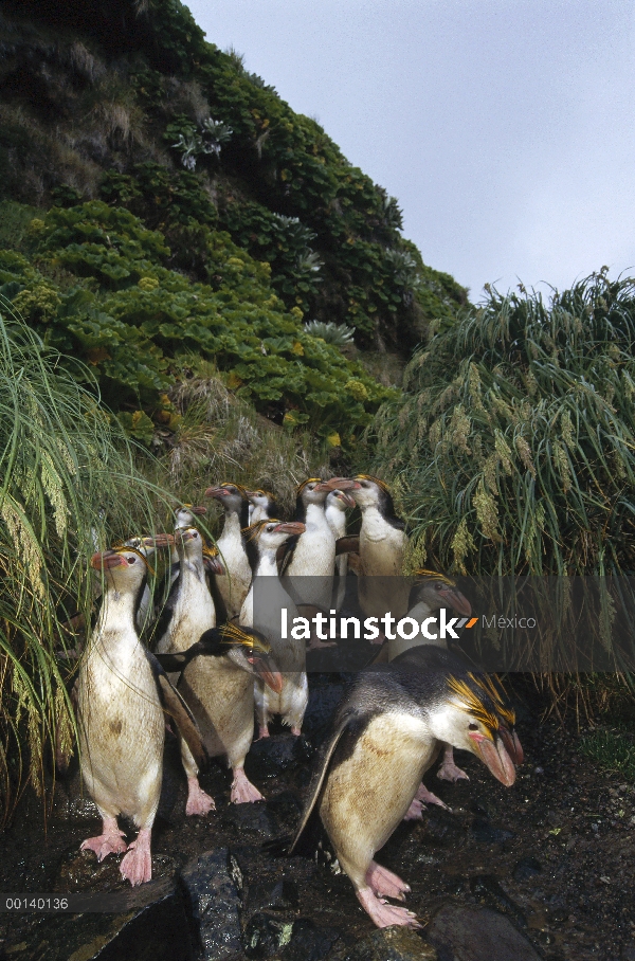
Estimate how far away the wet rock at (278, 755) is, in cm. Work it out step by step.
Edges: (244, 765), (311, 745)
Actual span ~ 30.4 cm
Span in pixels = sqrt((311 - 244)**2 + (765 - 745)**2) = 70 px
Focal length ~ 700 px
Distance = focal length * actual span / span in pixels = 700 * 30.4 / 70 = 304.0 cm
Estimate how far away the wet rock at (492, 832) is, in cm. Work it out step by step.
Edges: (472, 821), (513, 837)
Actual span ~ 16.2 cm
Span in pixels = sqrt((513 - 472)**2 + (837 - 821)**2) = 44 px
Distance = focal length * actual span / span in pixels = 700 * 16.2 / 44 = 257.7 cm
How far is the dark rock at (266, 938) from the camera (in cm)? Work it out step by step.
Edges: (245, 934), (292, 934)
Actual span ~ 14.2 cm
Span in pixels = 292 - 245 = 47 px
Distance = focal length * actual span / span in pixels = 700 * 14.2 / 47 = 211.5 cm
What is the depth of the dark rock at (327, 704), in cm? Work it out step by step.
Edges: (346, 672), (313, 746)
Actual span ~ 40.6 cm
Span in pixels = sqrt((346 - 313)**2 + (746 - 672)**2) = 81 px
Distance = focal length * actual span / span in pixels = 700 * 40.6 / 81 = 350.9 cm
